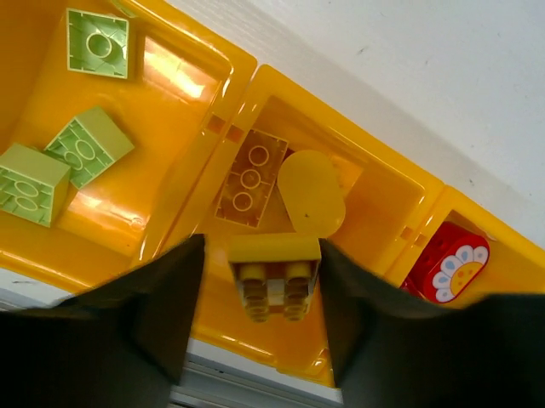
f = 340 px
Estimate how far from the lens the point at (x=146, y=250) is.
166 mm
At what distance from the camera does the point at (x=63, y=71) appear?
201 mm
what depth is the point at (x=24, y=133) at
207 mm
